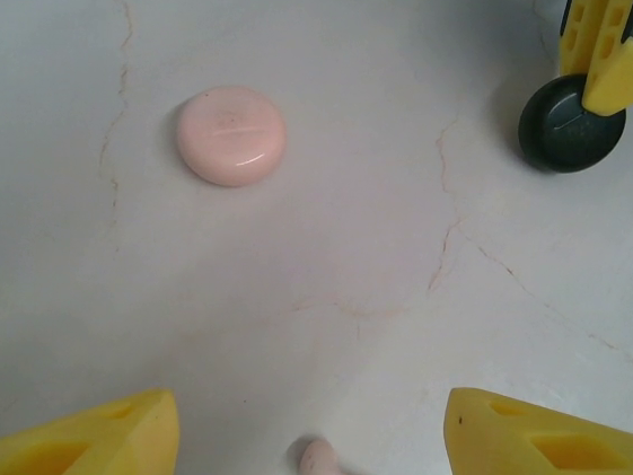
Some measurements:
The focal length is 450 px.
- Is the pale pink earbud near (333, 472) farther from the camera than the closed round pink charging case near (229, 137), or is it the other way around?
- Looks like the closed round pink charging case.
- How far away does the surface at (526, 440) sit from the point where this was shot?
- Its depth is about 6.8 centimetres.
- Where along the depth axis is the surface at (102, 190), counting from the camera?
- Around 19.4 centimetres.
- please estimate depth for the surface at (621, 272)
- Roughly 23.0 centimetres from the viewpoint.
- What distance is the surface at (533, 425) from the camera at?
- The camera is 7.2 centimetres from the surface at (533, 425).
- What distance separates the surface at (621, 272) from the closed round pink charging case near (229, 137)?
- My estimate is 20.7 centimetres.
